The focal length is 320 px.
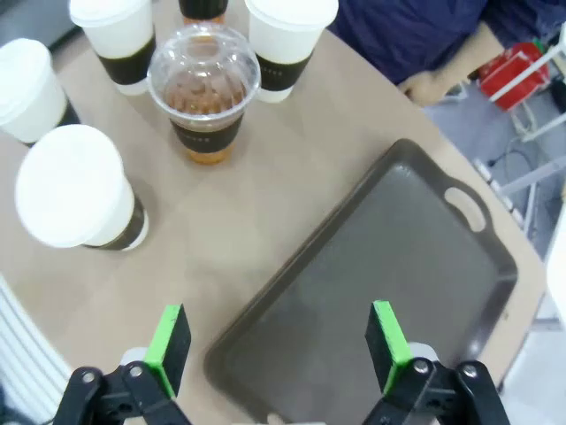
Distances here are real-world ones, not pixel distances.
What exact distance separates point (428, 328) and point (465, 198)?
19.7 centimetres

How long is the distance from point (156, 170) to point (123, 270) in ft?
0.403

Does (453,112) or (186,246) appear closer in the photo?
(186,246)

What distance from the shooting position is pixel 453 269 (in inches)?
15.88

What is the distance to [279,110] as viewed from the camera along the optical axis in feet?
1.317

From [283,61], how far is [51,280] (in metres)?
0.365

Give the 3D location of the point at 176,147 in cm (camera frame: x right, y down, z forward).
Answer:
(-13.0, -9.0, 36.7)

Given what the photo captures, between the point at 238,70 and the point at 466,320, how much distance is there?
1.401 feet

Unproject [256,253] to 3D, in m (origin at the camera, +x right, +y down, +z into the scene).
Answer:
(-0.030, 0.036, 0.361)

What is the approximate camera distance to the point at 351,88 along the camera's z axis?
0.431 meters

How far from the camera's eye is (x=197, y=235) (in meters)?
0.352

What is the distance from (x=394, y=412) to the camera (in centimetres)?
7.2

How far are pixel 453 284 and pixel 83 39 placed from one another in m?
0.663

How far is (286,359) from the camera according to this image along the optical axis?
1.116ft

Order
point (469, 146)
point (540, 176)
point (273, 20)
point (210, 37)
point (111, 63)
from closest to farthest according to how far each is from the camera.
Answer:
point (210, 37) < point (273, 20) < point (111, 63) < point (540, 176) < point (469, 146)

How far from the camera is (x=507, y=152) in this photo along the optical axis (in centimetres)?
168.0

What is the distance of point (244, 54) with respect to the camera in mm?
223

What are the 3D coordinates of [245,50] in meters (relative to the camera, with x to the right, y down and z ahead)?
(-0.030, -0.133, 0.223)

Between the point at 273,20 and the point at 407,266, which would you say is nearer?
the point at 273,20

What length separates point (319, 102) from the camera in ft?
1.362

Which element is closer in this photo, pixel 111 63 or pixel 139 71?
pixel 111 63

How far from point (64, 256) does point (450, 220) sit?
1.676 feet

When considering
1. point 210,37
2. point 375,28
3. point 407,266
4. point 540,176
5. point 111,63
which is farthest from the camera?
point 540,176
